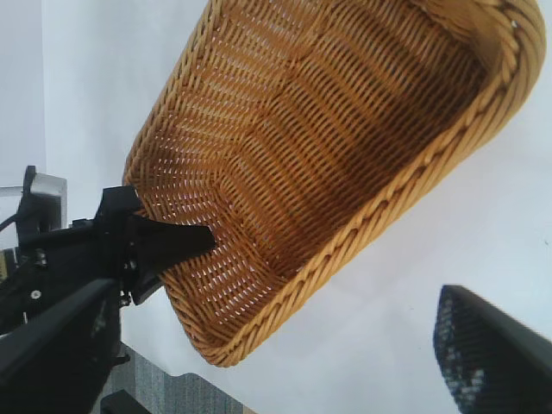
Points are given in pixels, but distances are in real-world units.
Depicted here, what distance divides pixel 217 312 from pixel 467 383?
0.739 feet

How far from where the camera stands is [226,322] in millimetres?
301

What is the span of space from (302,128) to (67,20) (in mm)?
403

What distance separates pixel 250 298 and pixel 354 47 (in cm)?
19.3

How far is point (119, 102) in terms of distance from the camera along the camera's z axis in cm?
49.8

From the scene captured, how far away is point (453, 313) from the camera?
11.2cm

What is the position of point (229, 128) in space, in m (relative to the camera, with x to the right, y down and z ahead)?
(-0.041, -0.057, 0.365)

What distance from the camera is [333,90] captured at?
317 millimetres

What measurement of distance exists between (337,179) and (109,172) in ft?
1.034

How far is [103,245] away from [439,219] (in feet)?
0.695

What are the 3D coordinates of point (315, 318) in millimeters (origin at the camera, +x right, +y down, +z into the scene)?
(28, 93, 340)

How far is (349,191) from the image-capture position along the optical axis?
31.3 cm

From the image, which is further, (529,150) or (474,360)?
(529,150)

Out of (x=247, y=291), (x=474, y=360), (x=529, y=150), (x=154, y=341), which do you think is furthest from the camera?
(x=154, y=341)

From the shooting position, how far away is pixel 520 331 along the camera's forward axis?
0.094m

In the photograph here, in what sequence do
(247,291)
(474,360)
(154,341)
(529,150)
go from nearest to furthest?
1. (474,360)
2. (529,150)
3. (247,291)
4. (154,341)

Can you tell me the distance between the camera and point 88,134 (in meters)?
0.547

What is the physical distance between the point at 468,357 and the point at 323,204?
22.6cm

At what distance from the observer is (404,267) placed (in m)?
0.292

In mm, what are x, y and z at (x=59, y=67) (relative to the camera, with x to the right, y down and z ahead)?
(-289, -171, 587)

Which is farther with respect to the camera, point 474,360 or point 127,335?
point 127,335

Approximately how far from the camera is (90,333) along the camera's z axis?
0.104 meters

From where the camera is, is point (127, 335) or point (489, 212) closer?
point (489, 212)
